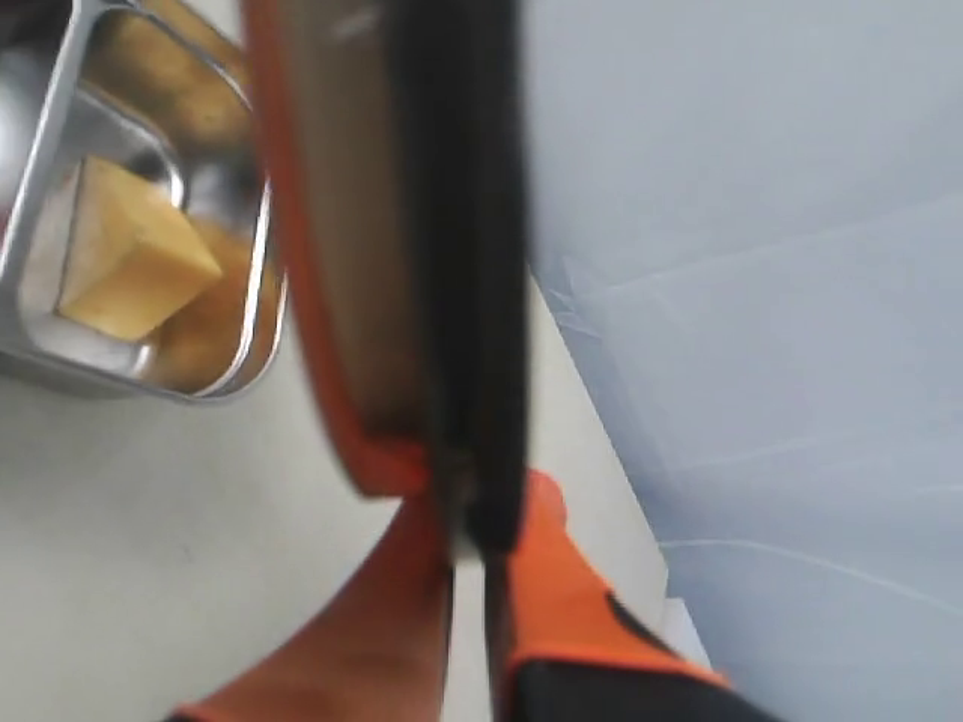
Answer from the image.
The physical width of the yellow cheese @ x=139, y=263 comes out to 5 centimetres.
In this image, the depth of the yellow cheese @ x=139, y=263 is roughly 26 centimetres.
